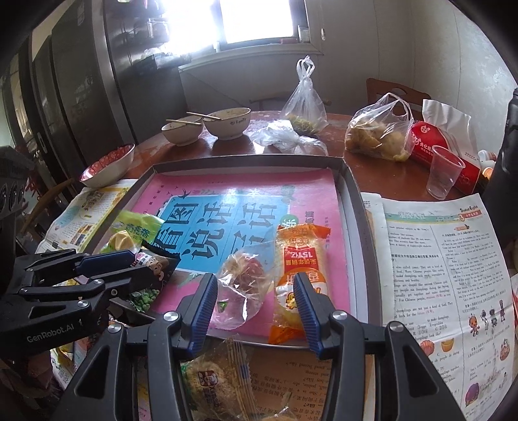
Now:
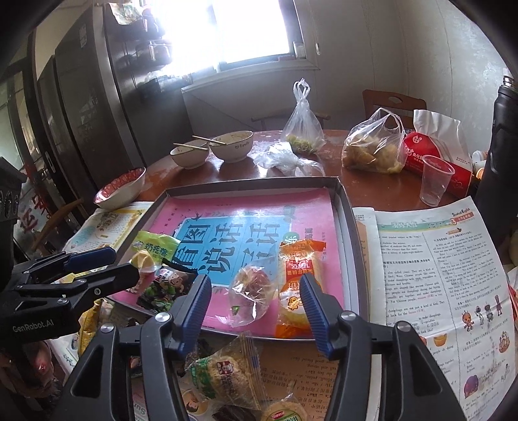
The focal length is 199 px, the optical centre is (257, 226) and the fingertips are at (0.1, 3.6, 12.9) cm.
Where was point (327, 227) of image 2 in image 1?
[331, 211]
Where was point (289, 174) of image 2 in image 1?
[288, 152]
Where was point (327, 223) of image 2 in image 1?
[331, 207]
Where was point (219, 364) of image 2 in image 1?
[201, 374]
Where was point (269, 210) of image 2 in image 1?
[265, 190]
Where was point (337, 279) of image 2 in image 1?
[342, 271]
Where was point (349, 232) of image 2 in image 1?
[355, 218]
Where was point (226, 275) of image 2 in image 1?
[213, 261]
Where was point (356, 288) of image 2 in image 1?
[364, 283]
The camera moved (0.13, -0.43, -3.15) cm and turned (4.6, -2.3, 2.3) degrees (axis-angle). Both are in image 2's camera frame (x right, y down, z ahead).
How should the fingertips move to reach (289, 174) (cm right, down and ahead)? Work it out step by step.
Same point in image 1: (288, 152)
Lens distortion: small
Without the rotation = (288, 152) rotated by (-4.6, 2.3, -2.3) degrees = (293, 168)
Shift in y = 168 − 174 = -6 px, too small to triangulate
Depth by eye ≈ 35.0 cm
Right of the camera ≈ 5.9 cm
Down from the camera ≈ -9.4 cm
From the fingertips = (right, down, depth) − fingertips = (5.9, -9.4, 35.0) − (0.1, 3.6, 12.9) = (5.8, -13.0, 22.1) cm
If I closed now, would that point be between the fingertips? no
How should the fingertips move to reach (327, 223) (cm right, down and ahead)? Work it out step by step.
Same point in image 1: (331, 207)
Lens distortion: small
Without the rotation = (331, 207) rotated by (-4.6, 2.3, -2.3) degrees = (339, 220)
Shift in x = 339 − 327 = 12 px
Pixels from centre = 339 − 257 = 82 px
Depth = (focal length × move right − pixels from centre × move ahead) / shift = (199 × 0.13 − 82 × (-3.15)) / 12 = (25.87 − (-258.3)) / 12 = 284.17 / 12 = 23.7 cm
Right of the camera ≈ 8.8 cm
Down from the camera ≈ -0.3 cm
From the fingertips = (right, down, depth) − fingertips = (8.8, -0.3, 23.7) − (0.1, 3.6, 12.9) = (8.7, -3.9, 10.8) cm
If I closed now, would that point be between the fingertips? no
